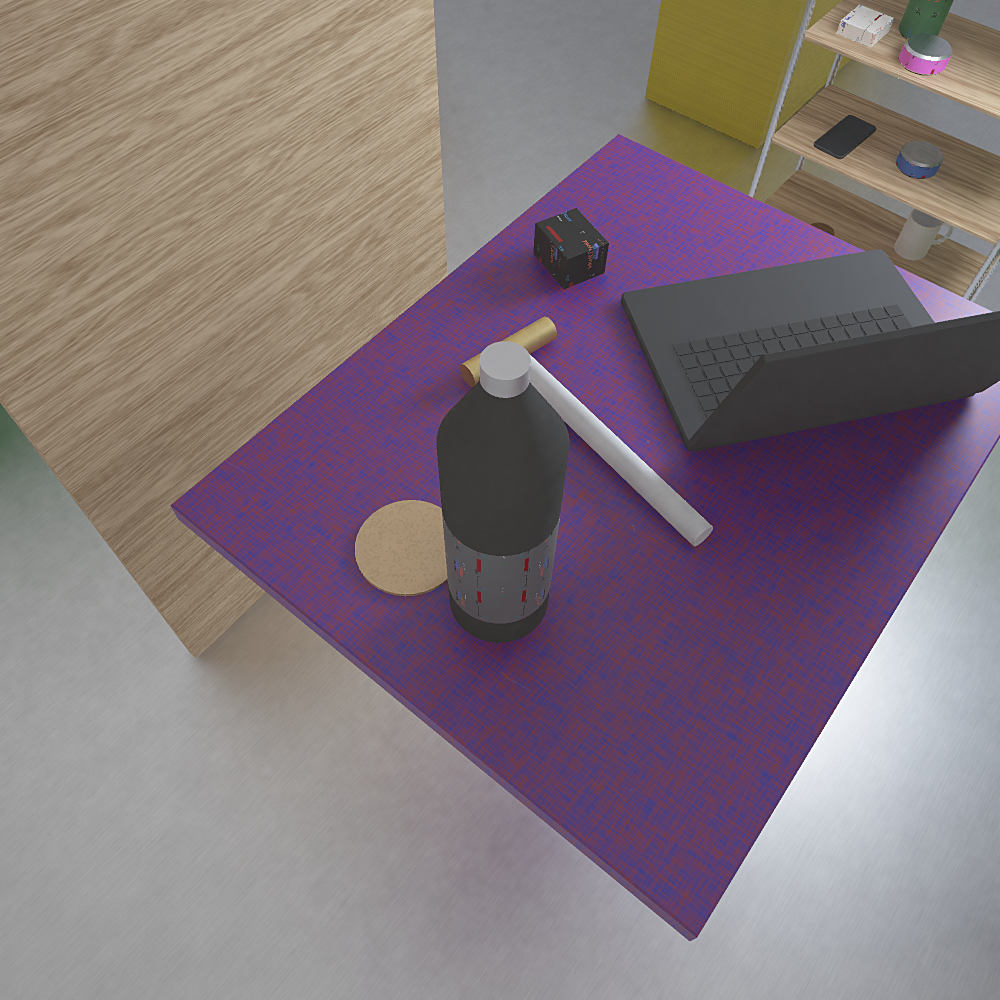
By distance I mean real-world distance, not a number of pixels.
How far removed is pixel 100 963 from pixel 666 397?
1.273 metres

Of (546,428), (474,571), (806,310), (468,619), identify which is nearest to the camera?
(546,428)

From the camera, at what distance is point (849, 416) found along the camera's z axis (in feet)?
2.807

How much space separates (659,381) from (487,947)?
1.006m

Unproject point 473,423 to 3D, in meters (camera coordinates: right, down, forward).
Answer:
(-0.016, -0.047, 0.523)

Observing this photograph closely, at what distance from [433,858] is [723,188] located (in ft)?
3.760

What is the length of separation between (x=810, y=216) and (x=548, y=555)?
1.704 m

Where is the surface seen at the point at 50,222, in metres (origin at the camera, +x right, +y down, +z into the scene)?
(-0.482, -0.298, 0.915)

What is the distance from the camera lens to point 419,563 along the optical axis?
2.531 ft

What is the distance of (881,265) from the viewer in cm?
97.8

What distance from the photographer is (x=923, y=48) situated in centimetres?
155.1

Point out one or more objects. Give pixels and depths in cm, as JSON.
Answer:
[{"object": "coaster", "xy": [403, 548], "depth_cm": 78.0}, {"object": "box", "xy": [570, 248], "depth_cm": 93.8}]

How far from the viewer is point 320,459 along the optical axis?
0.837 meters

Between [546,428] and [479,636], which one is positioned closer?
[546,428]

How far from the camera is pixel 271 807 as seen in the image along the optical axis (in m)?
1.501

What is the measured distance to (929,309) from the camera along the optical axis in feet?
3.143

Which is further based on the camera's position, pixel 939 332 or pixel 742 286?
pixel 742 286

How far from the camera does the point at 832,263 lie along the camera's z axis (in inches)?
38.54
